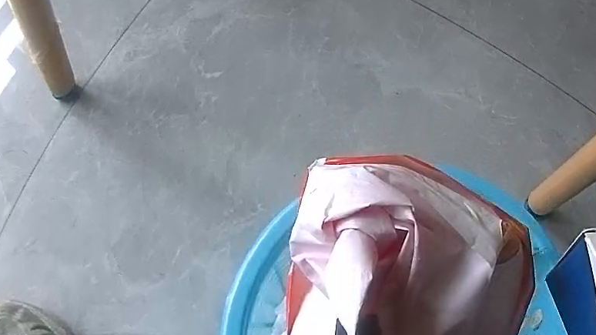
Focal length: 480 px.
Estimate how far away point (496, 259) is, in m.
0.126
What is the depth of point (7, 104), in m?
0.519
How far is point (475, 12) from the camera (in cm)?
69.5
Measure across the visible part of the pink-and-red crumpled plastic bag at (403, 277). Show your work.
True size ≈ 7.4 cm
Endpoints: (289, 248), (527, 309)
Size in the image = sqrt((527 - 289)^2 + (309 - 248)^2) = 246 px
